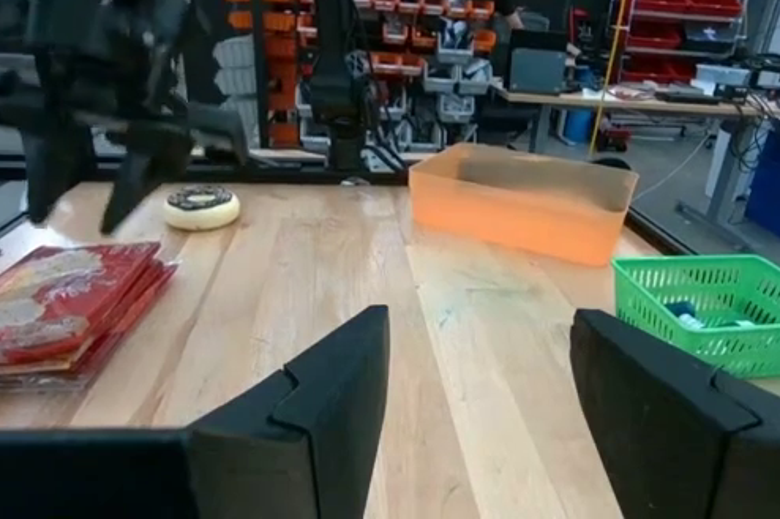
you're the gripper. is the red popcorn packet at column 35, row 313 less than 20 inches from your fingertips? (Y/N)
Answer: Y.
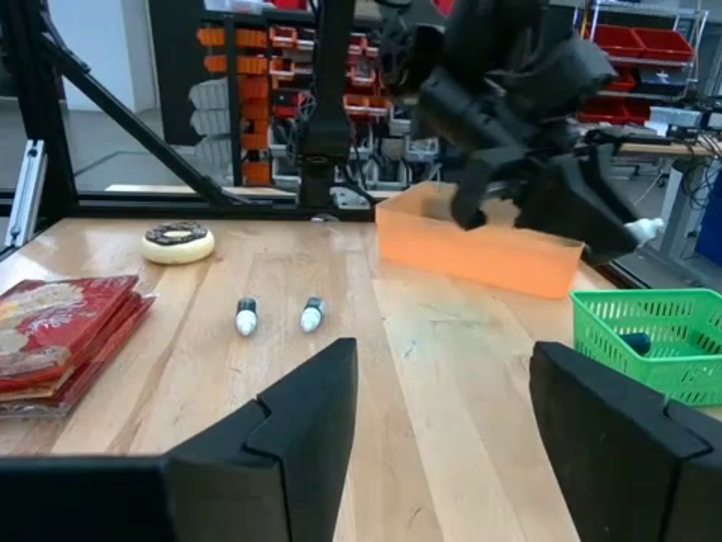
you're the gripper. is the green basket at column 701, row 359 less than 20 inches from your fingertips? (Y/N)
Answer: Y.
